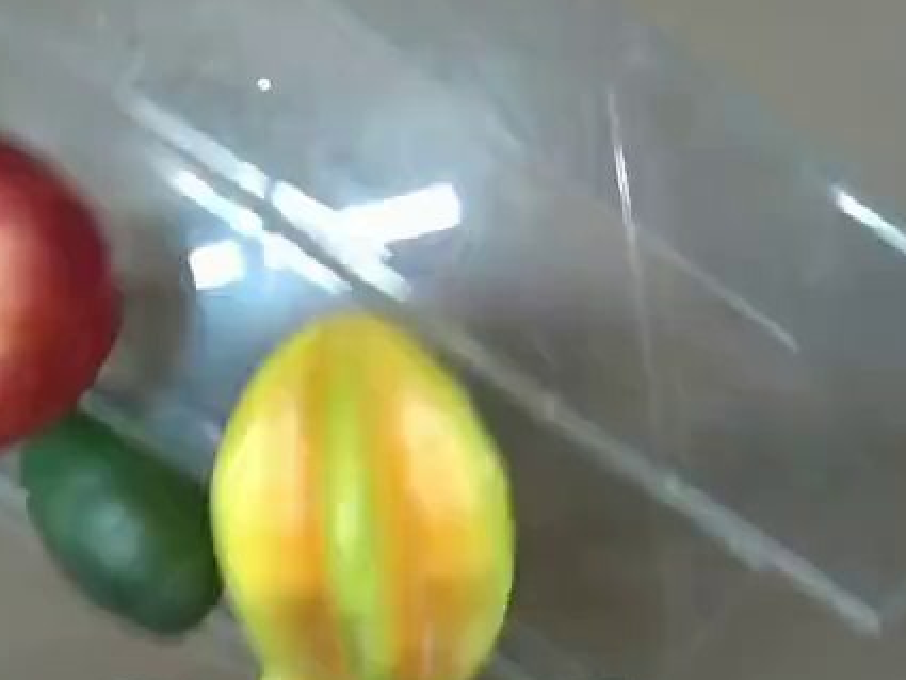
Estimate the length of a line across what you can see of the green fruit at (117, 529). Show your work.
Physical size ~ 5.1 cm
Edge pixels: (81, 590), (161, 456)
Size in the image = sqrt((161 - 81)**2 + (590 - 456)**2) = 156 px
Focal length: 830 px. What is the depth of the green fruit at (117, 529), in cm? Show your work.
Distance from the camera = focal length * physical size / size in the image = 830 * 5.1 / 156 = 27.1 cm
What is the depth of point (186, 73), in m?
0.313
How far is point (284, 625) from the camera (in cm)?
20.5
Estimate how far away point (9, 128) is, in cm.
31.7
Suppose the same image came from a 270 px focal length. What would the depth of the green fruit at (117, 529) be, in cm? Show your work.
Distance from the camera = focal length * physical size / size in the image = 270 * 5.1 / 156 = 8.8 cm
